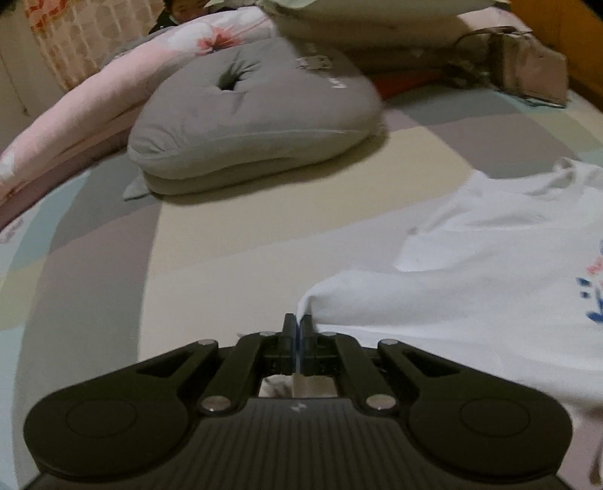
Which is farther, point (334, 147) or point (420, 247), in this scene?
point (334, 147)

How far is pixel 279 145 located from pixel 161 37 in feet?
1.27

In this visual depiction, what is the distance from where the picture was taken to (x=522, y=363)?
110mm

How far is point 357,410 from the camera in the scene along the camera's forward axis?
0.06 m

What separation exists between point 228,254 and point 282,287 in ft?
0.19

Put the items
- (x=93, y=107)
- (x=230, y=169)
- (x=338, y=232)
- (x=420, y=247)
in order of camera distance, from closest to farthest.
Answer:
(x=420, y=247) < (x=338, y=232) < (x=230, y=169) < (x=93, y=107)

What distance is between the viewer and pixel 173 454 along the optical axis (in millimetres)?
40

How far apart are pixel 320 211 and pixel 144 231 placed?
0.596ft

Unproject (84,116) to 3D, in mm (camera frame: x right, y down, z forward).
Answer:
(-412, -265, 370)

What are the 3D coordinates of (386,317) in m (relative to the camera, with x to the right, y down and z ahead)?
(0.047, 0.034, 0.147)

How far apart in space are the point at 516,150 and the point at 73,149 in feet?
2.52

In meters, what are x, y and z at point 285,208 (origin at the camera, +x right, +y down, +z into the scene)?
(-0.012, -0.041, 0.246)

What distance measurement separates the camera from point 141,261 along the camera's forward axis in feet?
0.77

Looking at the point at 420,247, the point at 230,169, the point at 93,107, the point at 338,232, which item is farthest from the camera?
the point at 93,107

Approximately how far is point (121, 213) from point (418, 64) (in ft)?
1.90

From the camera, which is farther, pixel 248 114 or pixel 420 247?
pixel 248 114

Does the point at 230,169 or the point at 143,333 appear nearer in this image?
the point at 143,333

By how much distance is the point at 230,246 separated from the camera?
8.95 inches

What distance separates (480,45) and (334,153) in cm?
50.0

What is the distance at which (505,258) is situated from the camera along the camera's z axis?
16.1 cm

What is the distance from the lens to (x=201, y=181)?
266 mm

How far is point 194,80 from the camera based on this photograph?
0.968ft

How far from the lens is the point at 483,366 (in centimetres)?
11.8
